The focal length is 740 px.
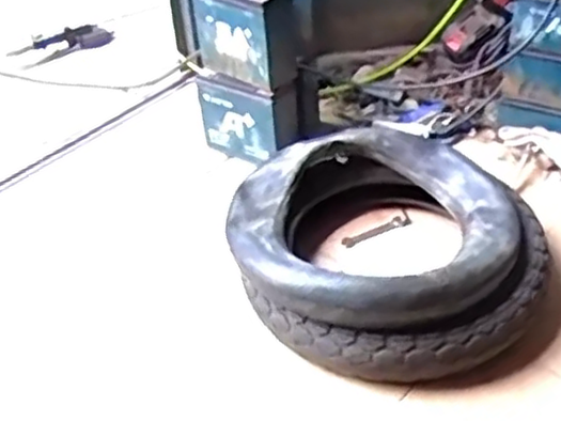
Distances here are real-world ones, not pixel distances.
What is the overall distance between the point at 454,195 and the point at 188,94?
0.743 metres

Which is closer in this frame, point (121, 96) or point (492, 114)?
point (492, 114)

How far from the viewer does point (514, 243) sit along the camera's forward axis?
3.410 ft

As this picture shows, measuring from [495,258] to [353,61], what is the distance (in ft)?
2.274

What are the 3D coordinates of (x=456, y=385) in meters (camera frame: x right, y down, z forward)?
(0.232, 0.230, 0.973)

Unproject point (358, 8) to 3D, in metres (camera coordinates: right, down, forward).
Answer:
(0.160, -0.414, 1.509)

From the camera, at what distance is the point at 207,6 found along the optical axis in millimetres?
1284

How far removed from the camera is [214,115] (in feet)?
4.682

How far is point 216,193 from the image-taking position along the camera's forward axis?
1424mm

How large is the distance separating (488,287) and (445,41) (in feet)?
2.368

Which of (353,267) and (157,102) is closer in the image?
(353,267)

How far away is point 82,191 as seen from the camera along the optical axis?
1.450 meters

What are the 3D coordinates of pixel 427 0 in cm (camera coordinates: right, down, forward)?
(30.6, -43.6, 153.2)

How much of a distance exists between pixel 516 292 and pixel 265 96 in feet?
1.834

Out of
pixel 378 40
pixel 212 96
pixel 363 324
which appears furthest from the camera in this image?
pixel 378 40

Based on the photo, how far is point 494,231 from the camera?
1.051 m

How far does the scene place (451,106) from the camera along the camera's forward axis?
145.2 centimetres

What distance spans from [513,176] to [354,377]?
1.833 feet

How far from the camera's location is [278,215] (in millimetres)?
1150

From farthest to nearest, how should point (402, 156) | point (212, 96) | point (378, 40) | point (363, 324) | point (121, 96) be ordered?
point (121, 96), point (378, 40), point (212, 96), point (402, 156), point (363, 324)

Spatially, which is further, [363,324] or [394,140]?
[394,140]

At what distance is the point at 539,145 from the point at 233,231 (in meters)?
0.614

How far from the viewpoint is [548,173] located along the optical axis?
1312mm
